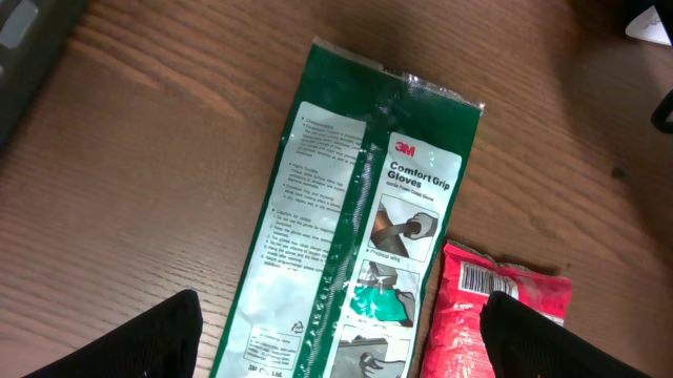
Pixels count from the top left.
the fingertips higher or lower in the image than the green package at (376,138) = Lower.
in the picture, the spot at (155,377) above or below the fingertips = Below.
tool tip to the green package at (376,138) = 170 millimeters.
